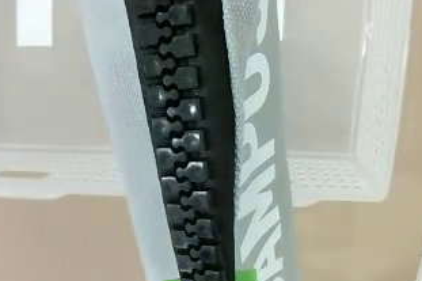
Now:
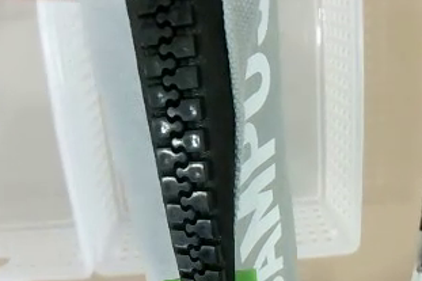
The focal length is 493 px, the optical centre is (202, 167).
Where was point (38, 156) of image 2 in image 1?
[90, 80]
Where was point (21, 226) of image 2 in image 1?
[60, 148]
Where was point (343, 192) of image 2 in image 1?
[377, 144]
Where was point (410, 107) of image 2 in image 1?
out of view
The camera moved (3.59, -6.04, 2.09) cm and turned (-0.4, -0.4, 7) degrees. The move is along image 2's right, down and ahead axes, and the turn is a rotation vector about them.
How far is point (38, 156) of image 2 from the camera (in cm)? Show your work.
Match in image 1: (90, 80)
Lens distortion: too large to triangulate
Depth ≈ 42.2 cm
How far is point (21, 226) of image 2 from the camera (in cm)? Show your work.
Match in image 1: (60, 148)
Lens distortion: too large to triangulate
Depth ≈ 44.4 cm
